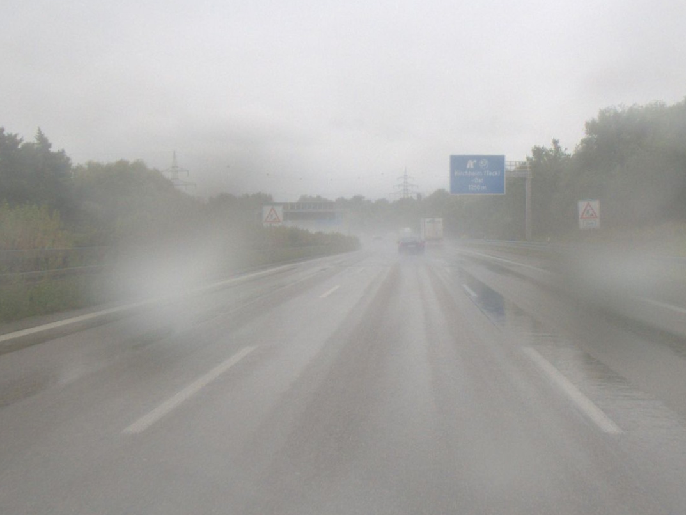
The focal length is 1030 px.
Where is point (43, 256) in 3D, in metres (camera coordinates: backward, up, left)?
(-21.50, 0.03, 6.00)

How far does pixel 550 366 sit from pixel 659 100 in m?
15.9

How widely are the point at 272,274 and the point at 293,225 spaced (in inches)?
124

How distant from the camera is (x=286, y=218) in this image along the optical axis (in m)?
64.6

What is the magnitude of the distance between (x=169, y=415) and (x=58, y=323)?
961cm

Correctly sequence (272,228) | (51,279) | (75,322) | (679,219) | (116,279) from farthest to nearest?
(272,228), (679,219), (116,279), (51,279), (75,322)

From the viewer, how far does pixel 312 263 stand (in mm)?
64717

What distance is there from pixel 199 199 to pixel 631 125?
1037 inches

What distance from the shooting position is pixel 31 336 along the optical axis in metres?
16.3

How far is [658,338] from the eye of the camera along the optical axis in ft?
190

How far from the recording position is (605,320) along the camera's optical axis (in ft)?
193

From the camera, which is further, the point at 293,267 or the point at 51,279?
the point at 293,267

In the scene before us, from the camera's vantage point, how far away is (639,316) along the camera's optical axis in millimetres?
58128

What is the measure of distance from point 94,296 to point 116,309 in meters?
2.18

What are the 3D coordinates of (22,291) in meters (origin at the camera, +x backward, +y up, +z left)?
(-19.38, -0.58, 5.77)

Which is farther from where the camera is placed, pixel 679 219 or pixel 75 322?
pixel 679 219

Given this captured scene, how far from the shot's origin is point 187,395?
10.0m

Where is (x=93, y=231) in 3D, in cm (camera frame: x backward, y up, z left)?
(-2682, 62, 627)

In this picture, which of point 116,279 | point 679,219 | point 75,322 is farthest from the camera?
point 679,219

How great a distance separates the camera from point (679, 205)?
5761 centimetres

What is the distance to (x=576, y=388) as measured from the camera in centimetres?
5880

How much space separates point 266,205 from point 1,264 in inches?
1772

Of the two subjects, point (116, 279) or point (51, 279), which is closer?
point (51, 279)
